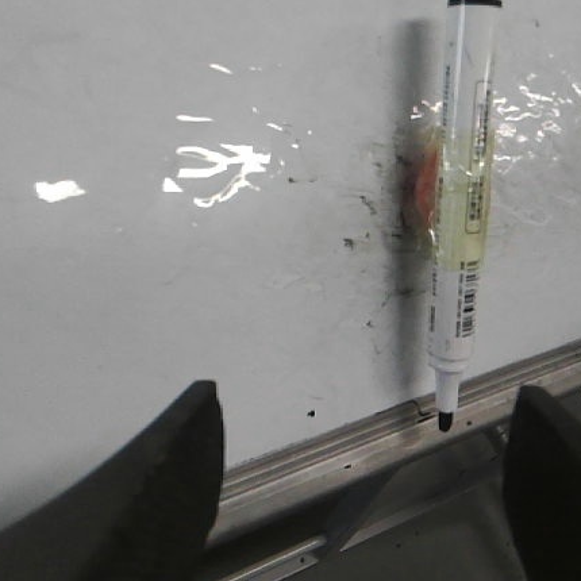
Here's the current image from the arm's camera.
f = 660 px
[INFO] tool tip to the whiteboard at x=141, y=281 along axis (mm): 72
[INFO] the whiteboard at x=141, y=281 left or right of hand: left
